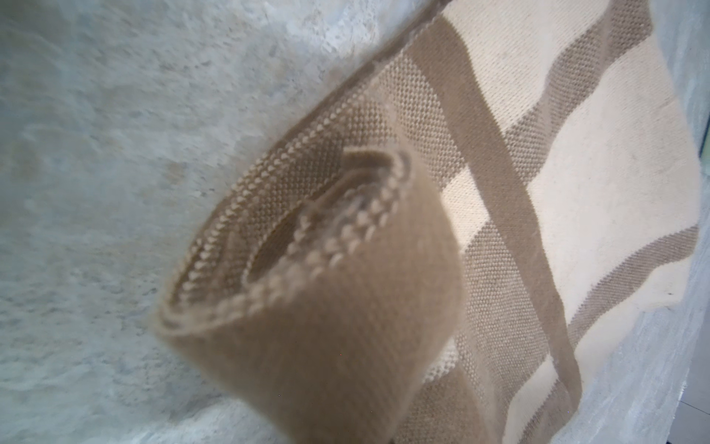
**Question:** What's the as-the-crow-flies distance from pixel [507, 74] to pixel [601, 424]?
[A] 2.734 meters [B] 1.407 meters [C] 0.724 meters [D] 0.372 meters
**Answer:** D

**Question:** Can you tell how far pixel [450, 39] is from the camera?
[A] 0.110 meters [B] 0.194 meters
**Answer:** A

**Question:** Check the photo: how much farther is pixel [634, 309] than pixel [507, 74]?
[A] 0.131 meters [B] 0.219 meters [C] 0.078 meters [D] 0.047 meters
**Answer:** A

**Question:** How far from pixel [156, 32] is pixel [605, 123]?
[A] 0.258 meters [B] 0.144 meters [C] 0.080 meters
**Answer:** A

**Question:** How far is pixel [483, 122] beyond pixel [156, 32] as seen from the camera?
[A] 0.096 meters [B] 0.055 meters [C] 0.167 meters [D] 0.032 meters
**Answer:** B

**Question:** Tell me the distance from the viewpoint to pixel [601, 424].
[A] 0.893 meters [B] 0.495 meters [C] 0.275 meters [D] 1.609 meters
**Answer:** C

